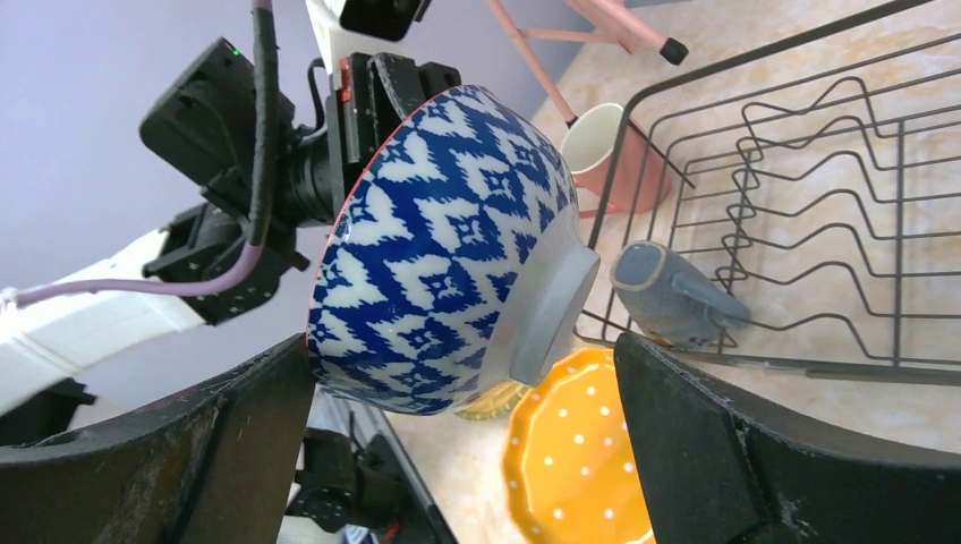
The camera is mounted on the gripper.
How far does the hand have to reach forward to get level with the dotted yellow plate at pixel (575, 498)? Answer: About 1.8 inches.
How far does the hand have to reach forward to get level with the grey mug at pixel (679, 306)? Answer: About 5.3 inches.
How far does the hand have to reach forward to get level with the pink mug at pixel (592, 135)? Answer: About 14.5 inches.
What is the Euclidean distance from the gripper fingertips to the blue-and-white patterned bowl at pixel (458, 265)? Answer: About 1.5 inches.
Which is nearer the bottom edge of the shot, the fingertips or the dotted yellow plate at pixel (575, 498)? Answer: The dotted yellow plate at pixel (575, 498).
